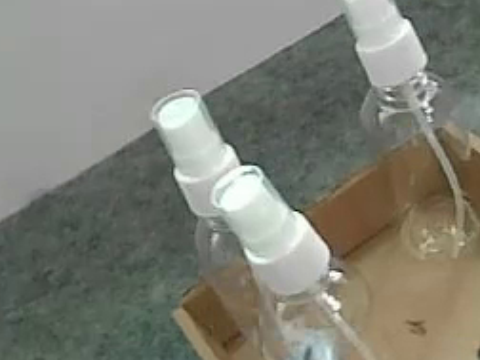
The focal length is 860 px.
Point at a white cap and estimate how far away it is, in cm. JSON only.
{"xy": [393, 54], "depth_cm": 31.3}
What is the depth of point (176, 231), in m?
0.457
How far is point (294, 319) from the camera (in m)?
0.294
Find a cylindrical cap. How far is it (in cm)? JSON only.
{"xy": [286, 250], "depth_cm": 26.7}
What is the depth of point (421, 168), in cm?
36.8
